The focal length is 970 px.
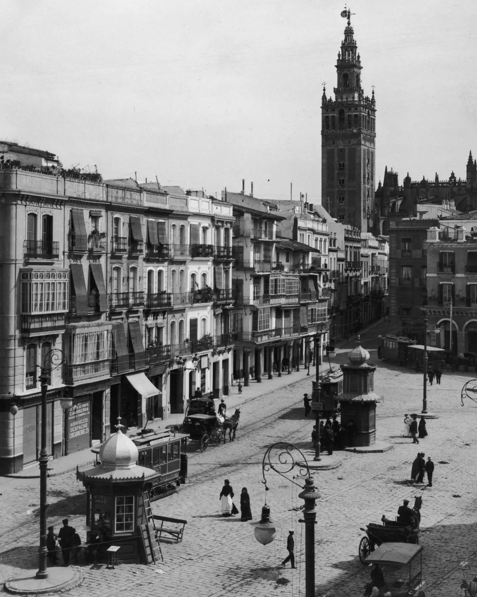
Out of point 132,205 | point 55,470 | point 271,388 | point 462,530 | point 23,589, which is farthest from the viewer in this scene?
point 271,388

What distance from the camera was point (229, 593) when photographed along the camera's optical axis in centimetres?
2592

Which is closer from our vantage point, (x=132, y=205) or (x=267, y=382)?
(x=132, y=205)

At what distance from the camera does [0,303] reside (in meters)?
41.8

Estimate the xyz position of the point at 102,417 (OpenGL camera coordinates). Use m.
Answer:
(-6.91, -6.04, -49.13)

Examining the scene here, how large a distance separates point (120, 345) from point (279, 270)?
1208 inches

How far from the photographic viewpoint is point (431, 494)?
3681 centimetres

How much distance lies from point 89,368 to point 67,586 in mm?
21410

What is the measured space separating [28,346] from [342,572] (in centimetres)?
2021

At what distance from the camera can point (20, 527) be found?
32395mm

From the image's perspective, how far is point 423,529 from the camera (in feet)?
105

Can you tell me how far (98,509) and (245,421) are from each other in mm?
25821

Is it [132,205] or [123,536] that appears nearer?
[123,536]

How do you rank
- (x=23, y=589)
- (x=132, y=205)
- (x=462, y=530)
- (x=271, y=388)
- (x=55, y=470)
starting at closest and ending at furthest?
(x=23, y=589)
(x=462, y=530)
(x=55, y=470)
(x=132, y=205)
(x=271, y=388)

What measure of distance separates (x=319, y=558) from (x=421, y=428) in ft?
68.4

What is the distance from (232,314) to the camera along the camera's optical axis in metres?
70.3

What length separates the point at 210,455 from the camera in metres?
45.0

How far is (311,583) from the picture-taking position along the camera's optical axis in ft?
57.6

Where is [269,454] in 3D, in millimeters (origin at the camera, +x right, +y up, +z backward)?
(1335, -6758, -42057)

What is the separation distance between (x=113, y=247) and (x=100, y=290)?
2.85m

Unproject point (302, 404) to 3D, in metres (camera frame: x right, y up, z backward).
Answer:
(4.07, -6.74, -61.59)

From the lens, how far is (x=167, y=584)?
26.8 metres

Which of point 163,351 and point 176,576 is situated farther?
point 163,351
